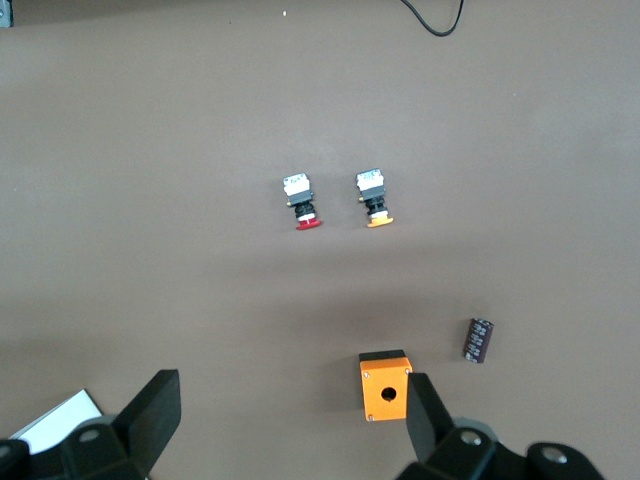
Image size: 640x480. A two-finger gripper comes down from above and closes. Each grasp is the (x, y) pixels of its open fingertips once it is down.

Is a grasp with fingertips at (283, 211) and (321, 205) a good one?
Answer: Yes

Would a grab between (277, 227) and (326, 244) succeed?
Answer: No

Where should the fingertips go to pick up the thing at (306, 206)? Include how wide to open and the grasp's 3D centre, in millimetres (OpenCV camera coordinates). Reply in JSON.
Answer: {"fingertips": [[283, 206], [319, 197]], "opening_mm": 56, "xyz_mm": [-31, -59, 578]}

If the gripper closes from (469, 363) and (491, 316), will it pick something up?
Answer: Yes

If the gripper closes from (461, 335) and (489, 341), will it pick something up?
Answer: Yes

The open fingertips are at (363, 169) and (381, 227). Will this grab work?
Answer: Yes

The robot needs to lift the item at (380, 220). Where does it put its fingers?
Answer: [[353, 202], [389, 193]]

